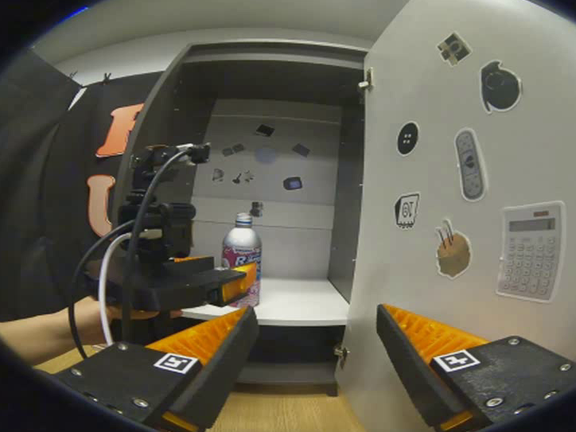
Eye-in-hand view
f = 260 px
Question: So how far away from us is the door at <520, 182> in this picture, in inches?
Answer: 3.7 inches

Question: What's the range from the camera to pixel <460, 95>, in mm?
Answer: 145 millimetres

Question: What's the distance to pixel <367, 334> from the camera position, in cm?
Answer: 30.9 centimetres

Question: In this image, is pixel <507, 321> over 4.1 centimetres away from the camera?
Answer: Yes

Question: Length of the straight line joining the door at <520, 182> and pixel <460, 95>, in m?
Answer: 0.104 metres

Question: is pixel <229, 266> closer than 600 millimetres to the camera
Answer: Yes

